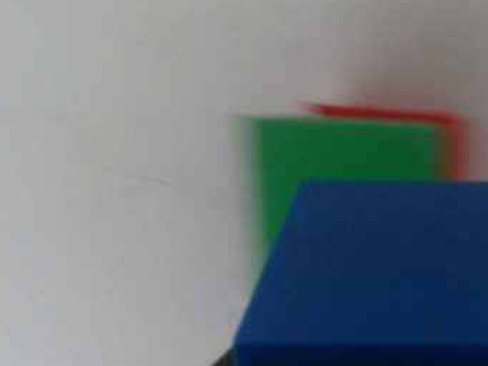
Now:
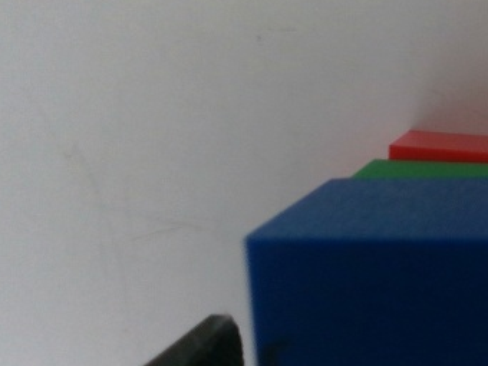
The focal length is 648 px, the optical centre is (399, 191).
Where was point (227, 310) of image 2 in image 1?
[223, 263]
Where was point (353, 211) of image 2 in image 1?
moved
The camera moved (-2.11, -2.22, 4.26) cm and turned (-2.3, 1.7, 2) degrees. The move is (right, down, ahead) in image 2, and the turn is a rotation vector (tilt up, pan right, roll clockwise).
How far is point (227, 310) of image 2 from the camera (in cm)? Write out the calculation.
Same point in image 1: (223, 263)
Lens distortion: small
Without the rotation = (223, 263) rotated by (2.3, -1.7, -2) degrees = (205, 244)
Parallax in y = 244 - 310 = -66 px
Pixels from centre = 244 - 191 = 53 px
Depth = (focal length * move down - pixels from centre * move ahead) / parallax = (648 * (-2.22) - 53 * 4.26) / (-66) = (-1438.56 - 225.78) / (-66) = -1664.34 / (-66) = 25.2 cm
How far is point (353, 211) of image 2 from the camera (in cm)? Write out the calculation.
Same point in image 1: it moved, so can't triangulate
Depth ≈ 12.2 cm
